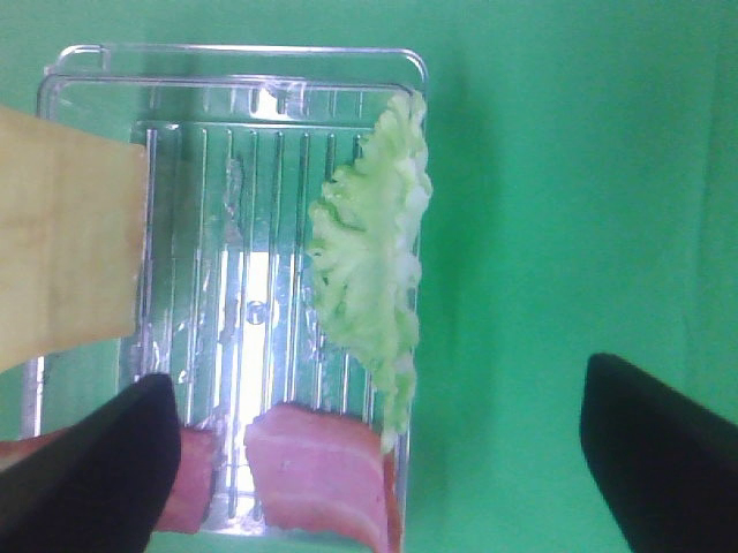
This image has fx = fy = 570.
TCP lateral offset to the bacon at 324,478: Left: 17 millimetres.
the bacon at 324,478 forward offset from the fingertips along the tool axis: 89 millimetres.
